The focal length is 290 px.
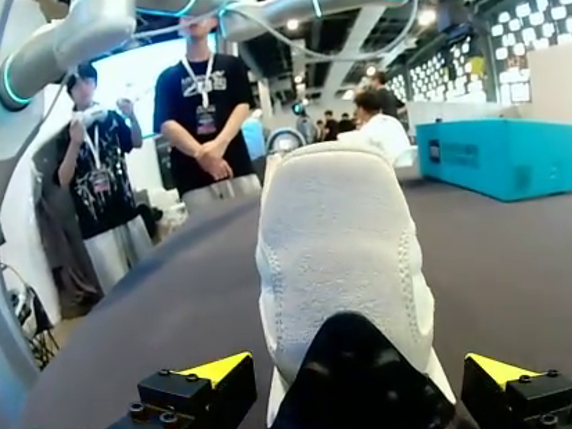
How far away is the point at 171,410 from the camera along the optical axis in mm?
72

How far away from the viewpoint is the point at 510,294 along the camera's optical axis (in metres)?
0.17

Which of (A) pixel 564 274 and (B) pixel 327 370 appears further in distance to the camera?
(A) pixel 564 274

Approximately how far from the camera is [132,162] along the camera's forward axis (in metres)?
3.77

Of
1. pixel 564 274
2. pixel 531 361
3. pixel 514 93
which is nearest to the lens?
pixel 531 361

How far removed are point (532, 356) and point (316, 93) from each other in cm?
773.9

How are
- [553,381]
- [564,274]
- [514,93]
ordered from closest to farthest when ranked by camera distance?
[553,381]
[564,274]
[514,93]

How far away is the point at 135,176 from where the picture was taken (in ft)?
12.55

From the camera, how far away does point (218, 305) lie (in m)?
0.27

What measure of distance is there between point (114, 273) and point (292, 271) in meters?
1.53

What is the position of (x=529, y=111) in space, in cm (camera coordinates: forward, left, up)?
(376.7, -428.3, 216.4)

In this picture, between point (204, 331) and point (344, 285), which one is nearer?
point (344, 285)

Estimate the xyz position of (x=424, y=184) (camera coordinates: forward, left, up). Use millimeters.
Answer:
(598, -305, 73)

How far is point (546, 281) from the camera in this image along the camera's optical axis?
0.534ft

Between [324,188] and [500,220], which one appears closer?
[324,188]

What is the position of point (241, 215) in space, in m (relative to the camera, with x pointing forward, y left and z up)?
(0.646, 0.099, 0.000)

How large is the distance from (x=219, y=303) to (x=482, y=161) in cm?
47.3

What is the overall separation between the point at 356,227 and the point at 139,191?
389.6 cm

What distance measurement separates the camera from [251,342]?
0.20 m

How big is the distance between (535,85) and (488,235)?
573.3 cm

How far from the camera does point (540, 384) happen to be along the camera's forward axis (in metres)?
0.04

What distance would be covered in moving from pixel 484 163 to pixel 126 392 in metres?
0.58

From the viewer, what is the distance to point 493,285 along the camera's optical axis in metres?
0.18
